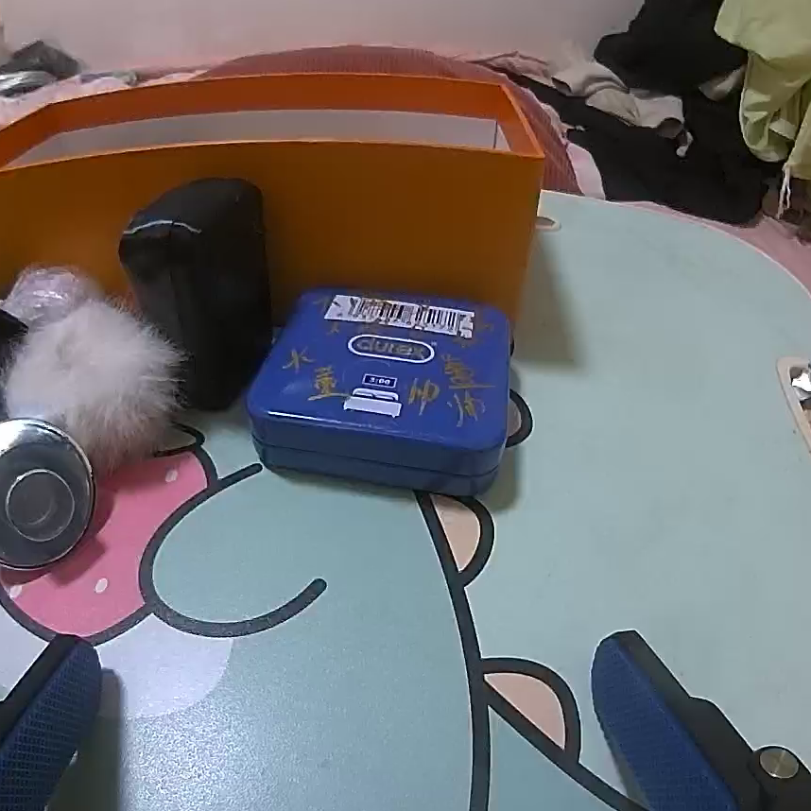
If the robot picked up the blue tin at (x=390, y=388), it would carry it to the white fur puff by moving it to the left in the frame.
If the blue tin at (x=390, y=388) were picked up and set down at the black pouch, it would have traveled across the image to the left.
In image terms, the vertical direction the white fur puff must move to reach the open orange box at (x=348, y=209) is up.
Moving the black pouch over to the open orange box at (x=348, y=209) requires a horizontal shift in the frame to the right.
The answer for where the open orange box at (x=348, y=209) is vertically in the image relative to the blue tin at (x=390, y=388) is up.
